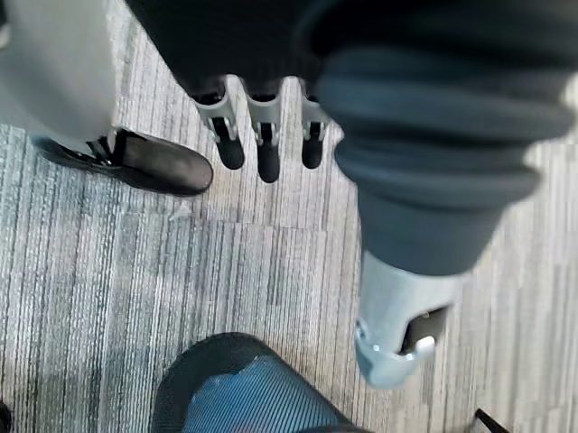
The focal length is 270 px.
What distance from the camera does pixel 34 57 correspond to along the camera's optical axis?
0.305ft

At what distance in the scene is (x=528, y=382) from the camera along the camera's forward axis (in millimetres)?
702

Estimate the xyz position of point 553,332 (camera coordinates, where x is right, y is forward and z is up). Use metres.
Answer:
(0.705, 0.754, -0.300)

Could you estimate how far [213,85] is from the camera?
8.8 centimetres

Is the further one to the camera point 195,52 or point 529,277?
point 529,277

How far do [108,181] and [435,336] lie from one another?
1.308 ft

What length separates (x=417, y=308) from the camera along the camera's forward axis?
65 mm

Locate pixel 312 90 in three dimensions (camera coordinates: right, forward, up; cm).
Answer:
(0.4, 7.4, 3.6)

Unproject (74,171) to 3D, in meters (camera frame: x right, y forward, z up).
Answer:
(-0.272, 0.333, 0.064)

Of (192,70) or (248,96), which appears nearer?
(192,70)

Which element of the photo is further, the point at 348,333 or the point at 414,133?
the point at 348,333

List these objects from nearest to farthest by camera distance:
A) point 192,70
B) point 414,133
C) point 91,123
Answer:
point 414,133 < point 192,70 < point 91,123

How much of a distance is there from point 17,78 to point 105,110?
61 millimetres

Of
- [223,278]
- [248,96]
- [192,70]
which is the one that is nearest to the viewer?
[192,70]

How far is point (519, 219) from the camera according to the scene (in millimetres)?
685

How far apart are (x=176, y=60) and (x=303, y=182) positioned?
38.5 cm

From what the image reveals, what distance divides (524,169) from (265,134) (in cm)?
11.5

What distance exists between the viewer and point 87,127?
155mm

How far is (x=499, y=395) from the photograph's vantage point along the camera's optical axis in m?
0.647

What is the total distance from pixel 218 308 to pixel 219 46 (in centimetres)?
37.6

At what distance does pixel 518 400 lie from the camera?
2.240 ft

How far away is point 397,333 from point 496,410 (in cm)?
83.0

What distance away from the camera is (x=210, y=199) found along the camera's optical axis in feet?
1.286
